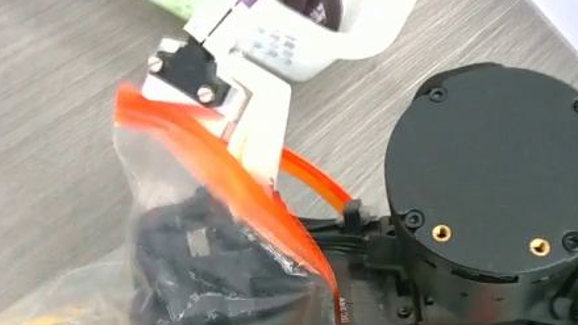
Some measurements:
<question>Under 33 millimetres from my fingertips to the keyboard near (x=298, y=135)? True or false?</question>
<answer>I don't see any keyboard in this image.</answer>
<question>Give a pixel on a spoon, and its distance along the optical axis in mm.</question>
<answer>I don't see any spoon in this image.</answer>
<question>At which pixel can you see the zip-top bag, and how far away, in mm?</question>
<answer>(x=215, y=292), 167 millimetres</answer>
